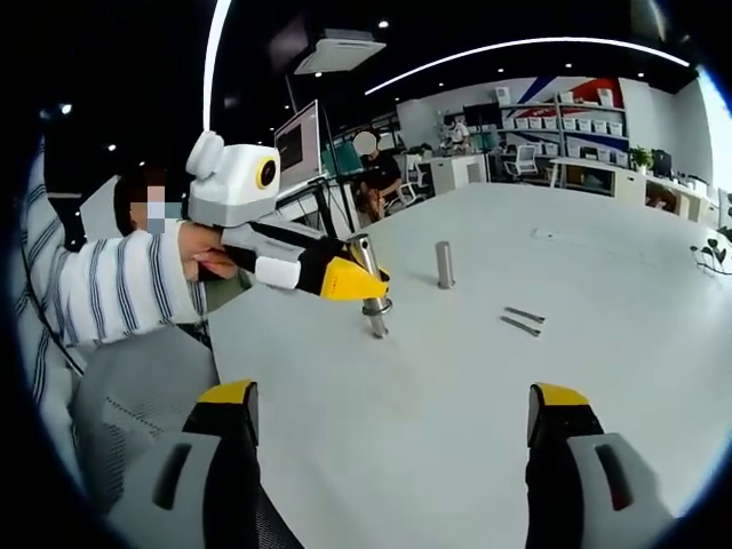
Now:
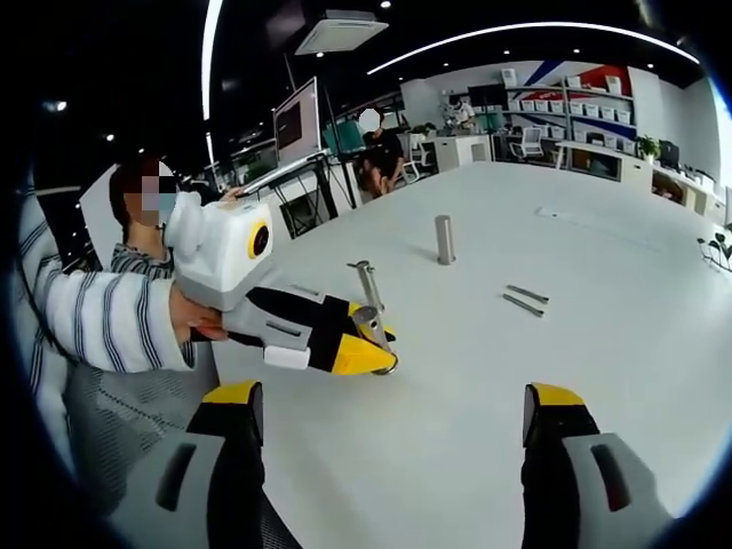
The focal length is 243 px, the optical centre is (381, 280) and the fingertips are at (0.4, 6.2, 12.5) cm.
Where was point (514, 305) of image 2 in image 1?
[511, 326]
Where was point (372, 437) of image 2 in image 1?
[373, 448]
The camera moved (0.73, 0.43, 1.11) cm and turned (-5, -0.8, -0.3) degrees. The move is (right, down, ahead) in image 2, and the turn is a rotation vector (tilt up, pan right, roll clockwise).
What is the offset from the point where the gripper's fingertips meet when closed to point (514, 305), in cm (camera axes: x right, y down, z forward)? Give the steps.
Match in image 1: (511, 326)
Lens distortion: too large to triangulate
Estimated depth ≈ 23.0 cm
Right of the camera ≈ 14.0 cm
Down from the camera ≈ 2.6 cm
Offset = (right, down, depth) - fingertips = (14.0, 2.6, 23.0) - (0.4, 6.2, 12.5) = (13.6, -3.6, 10.5) cm
Would closing now pinch that exact spot? no
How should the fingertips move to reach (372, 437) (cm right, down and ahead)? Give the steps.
Match in image 1: (373, 448)
Lens distortion: too large to triangulate
Estimated depth ≈ 15.4 cm
Right of the camera ≈ -0.7 cm
Down from the camera ≈ 11.7 cm
Offset = (right, down, depth) - fingertips = (-0.7, 11.7, 15.4) - (0.4, 6.2, 12.5) = (-1.1, 5.5, 2.9) cm
Would closing now pinch that exact spot? no
